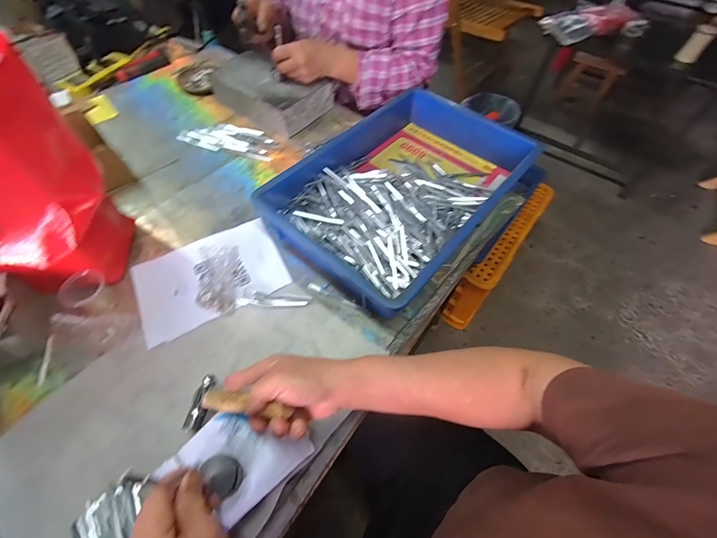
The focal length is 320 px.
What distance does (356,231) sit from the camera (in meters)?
0.507

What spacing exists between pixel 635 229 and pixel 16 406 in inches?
67.90

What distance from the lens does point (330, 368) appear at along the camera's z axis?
0.965 ft

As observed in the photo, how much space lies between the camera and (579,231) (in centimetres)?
118.0

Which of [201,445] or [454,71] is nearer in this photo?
[201,445]

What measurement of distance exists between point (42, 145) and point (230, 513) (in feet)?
1.377

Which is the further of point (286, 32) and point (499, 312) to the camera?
point (499, 312)

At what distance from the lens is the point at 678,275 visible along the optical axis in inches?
42.52

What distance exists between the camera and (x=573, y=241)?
3.879 feet

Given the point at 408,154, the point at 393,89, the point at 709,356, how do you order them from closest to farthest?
the point at 408,154 → the point at 393,89 → the point at 709,356

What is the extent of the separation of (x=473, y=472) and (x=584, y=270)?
0.944m

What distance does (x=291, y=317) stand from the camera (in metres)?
0.459

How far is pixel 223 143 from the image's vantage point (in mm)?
648

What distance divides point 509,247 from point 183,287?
791mm

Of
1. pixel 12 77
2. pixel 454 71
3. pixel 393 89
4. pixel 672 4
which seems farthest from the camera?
pixel 454 71

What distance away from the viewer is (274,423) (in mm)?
294

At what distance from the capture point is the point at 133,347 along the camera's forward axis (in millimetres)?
428

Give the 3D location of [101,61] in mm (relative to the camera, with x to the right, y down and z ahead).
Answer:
(-595, -481, 748)

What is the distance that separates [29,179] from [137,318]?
0.199 m

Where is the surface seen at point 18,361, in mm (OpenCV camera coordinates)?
(-430, 117, 409)

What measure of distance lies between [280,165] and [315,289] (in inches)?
11.33

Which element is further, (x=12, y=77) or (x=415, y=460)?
(x=415, y=460)

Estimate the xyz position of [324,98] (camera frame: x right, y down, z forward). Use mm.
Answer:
(-73, -368, 696)
